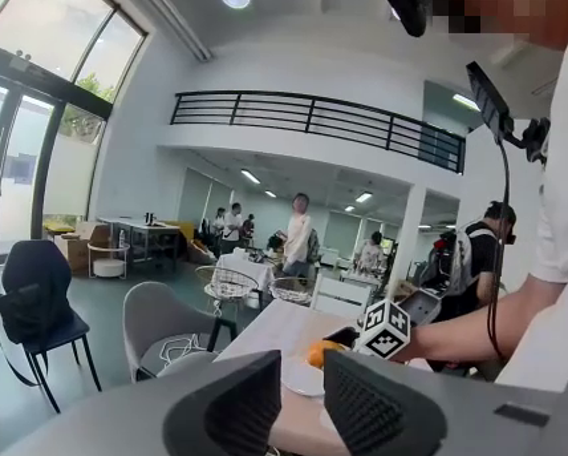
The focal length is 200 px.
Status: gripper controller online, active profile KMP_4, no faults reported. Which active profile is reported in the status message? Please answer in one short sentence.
The active profile is KMP_4.
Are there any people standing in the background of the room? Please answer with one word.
Yes
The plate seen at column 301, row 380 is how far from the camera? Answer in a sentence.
It's 1.4 feet away.
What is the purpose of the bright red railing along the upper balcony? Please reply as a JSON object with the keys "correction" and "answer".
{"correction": "The railing is black, not bright red.", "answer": "It runs along the edge of the upper balcony as a barrier."}
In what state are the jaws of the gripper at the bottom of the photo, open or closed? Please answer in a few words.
They are open.
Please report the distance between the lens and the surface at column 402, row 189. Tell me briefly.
Estimated at 13.3 feet.
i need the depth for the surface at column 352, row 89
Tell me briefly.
Somewhere near 11.1 feet.
